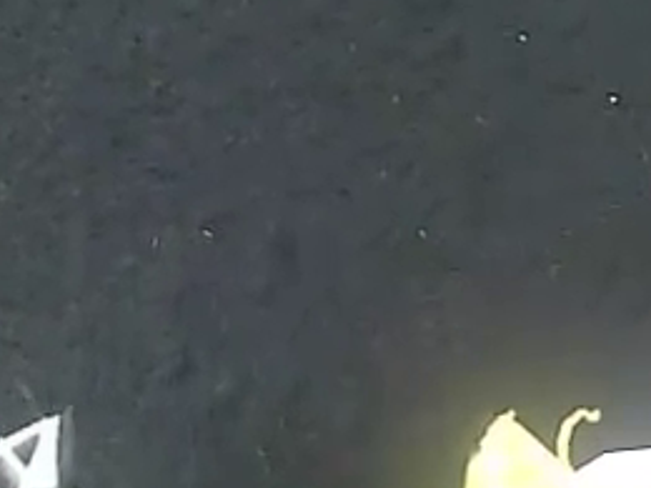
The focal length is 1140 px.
Operator: Tell me how far into the scene the spot at x=592, y=441 sits, measured from the camera. (in inches)
Robot: 8.3 inches
Operator: From where this photo was taken, how far away is the spot at x=301, y=246, in inches?
Robot: 8.7 inches
Operator: Quick one: depth of the spot at x=334, y=41, in inches?
Robot: 9.7 inches
Operator: Which has the larger depth value, the spot at x=429, y=399 or the spot at x=426, y=48?
Robot: the spot at x=426, y=48
Operator: Work out how much farther the spot at x=379, y=56 lies from the camera than the spot at x=184, y=281 does. (in inches)
Robot: 1.3 inches
